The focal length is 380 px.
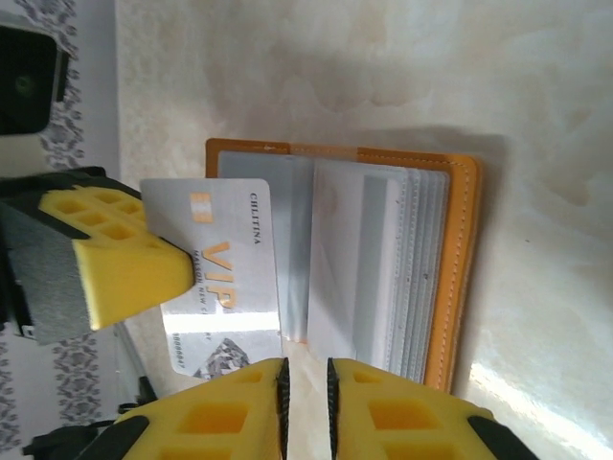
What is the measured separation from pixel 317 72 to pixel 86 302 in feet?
0.459

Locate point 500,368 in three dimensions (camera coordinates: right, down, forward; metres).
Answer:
(0.063, 0.044, 0.122)

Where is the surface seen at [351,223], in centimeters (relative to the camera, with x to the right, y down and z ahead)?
(1.7, -0.4, 14.7)

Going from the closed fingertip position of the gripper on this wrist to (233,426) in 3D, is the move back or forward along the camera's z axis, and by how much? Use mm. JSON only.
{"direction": "back", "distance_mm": 25}

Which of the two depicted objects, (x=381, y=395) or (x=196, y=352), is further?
(x=196, y=352)

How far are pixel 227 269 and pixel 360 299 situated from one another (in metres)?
0.052

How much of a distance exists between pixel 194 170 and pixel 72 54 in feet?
1.343

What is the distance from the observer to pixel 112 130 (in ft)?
2.024

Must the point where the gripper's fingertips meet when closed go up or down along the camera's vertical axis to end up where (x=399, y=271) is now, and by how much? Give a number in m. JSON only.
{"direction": "up", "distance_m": 0.022}

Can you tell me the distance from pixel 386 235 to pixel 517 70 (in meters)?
0.063

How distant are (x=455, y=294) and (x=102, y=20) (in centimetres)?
66.3

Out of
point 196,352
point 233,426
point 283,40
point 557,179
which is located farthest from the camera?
point 283,40

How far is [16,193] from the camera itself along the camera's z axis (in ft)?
0.495

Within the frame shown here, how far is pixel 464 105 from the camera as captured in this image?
0.123 m

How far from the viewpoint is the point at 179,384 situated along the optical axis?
16.41 inches

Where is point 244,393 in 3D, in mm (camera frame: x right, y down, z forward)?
(-12, 30, 72)

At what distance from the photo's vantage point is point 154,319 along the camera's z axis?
47.4 cm

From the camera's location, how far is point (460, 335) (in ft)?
0.435

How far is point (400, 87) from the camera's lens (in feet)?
0.468

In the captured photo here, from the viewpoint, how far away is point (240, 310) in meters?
0.146

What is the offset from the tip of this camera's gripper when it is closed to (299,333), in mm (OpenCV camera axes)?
(-4, 16, 102)

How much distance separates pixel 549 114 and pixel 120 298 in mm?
149

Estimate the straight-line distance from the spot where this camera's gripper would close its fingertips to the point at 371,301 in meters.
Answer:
0.054

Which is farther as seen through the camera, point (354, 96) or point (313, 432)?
point (313, 432)

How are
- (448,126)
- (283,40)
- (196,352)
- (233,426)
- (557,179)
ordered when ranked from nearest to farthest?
(233,426)
(557,179)
(448,126)
(196,352)
(283,40)

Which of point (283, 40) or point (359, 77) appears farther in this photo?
point (283, 40)

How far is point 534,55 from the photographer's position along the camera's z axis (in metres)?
0.105
